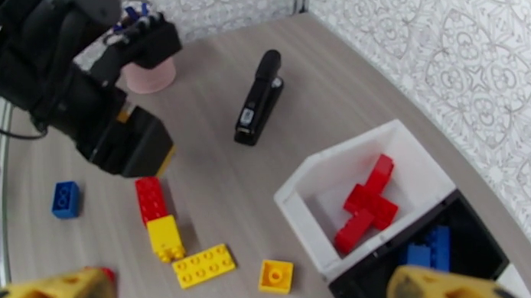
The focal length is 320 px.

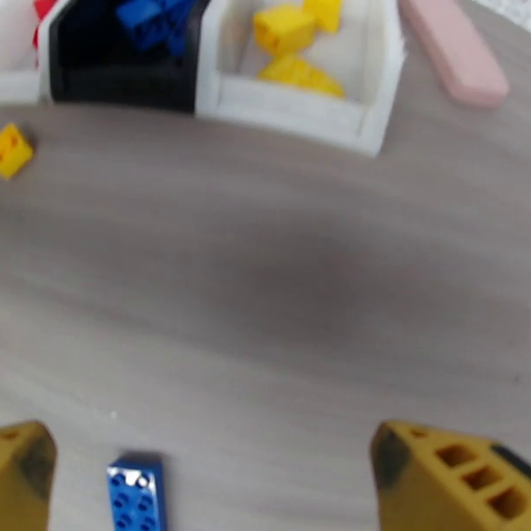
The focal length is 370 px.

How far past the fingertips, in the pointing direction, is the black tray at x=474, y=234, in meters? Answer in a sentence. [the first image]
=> For the fingertips to be even with the black tray at x=474, y=234, the arm must advance 0.141 metres.
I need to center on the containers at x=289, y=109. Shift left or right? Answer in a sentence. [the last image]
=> To center on the containers at x=289, y=109, the arm must translate right.
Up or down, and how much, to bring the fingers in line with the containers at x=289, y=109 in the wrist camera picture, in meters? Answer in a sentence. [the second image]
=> The tool-frame vertical offset from the gripper line to the containers at x=289, y=109 comes out to 0.078 metres up.
